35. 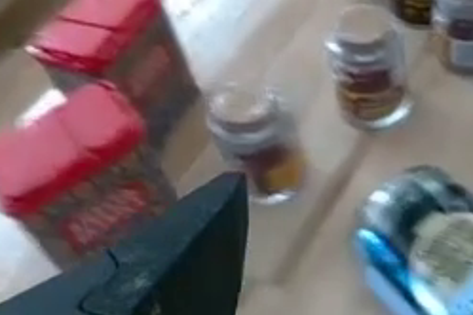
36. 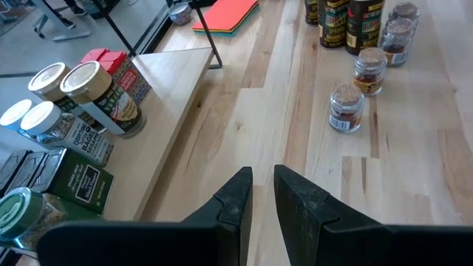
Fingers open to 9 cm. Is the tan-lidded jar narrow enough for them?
yes
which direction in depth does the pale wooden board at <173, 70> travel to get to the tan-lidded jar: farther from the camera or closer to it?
closer
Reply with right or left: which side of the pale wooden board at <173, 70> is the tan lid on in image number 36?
left
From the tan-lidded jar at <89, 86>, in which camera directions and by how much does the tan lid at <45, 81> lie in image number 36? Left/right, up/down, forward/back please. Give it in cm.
left 8.4 cm, up 1.3 cm, forward 3.4 cm
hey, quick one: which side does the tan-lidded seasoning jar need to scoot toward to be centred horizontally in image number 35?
left
